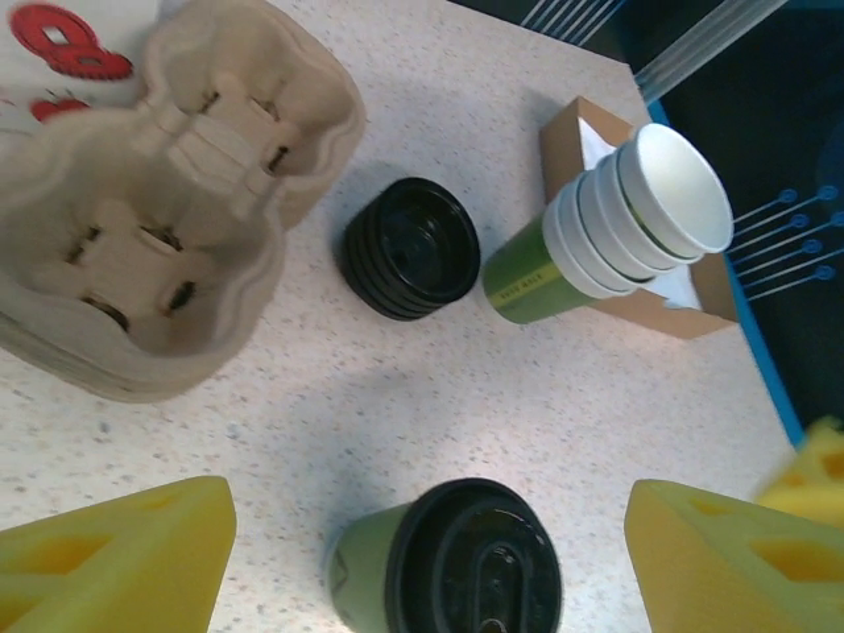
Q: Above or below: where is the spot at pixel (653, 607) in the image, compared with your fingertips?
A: Below
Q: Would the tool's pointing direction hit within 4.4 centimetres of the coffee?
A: No
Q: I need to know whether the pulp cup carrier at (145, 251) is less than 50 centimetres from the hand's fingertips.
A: Yes
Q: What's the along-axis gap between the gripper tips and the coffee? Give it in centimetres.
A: 7.0 centimetres
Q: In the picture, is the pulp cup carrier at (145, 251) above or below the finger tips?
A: Above
